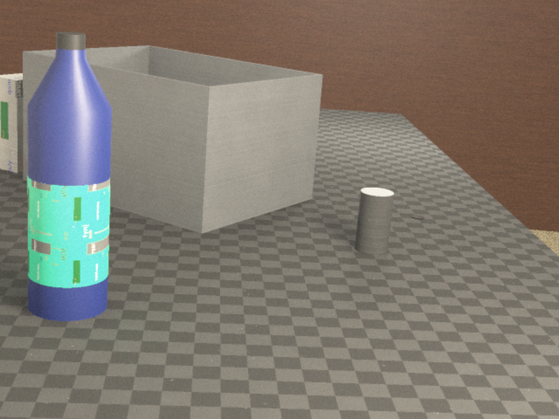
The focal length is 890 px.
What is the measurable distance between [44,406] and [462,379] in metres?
0.419

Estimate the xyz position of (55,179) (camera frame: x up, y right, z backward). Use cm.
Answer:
(3.2, -23.7, -95.3)

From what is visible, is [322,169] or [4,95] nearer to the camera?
[4,95]

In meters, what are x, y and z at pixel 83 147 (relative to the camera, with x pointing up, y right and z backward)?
(0.065, -0.207, -0.950)

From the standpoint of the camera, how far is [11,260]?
1.170m

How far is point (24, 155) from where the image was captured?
1.542 meters

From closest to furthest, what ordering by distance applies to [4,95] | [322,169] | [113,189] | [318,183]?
[113,189] → [4,95] → [318,183] → [322,169]

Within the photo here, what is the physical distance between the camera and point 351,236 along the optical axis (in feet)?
4.517

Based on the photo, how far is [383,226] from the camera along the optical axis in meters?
1.290

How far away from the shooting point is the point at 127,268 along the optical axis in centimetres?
117.2

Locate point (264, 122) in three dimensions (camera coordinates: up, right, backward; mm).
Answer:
(137, -24, -1407)

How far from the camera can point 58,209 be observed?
37.86 inches

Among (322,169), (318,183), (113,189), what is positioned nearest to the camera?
(113,189)

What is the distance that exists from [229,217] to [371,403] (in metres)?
0.578

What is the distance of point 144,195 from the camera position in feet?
4.570

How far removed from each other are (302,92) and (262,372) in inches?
26.55

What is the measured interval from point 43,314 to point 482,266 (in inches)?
24.67

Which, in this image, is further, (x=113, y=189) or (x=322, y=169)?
(x=322, y=169)

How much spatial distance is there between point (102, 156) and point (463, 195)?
0.898 metres

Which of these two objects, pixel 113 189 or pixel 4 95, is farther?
pixel 4 95

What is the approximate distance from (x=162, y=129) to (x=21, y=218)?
0.814ft

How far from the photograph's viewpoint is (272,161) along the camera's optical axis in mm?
1451

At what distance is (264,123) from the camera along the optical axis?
1407mm
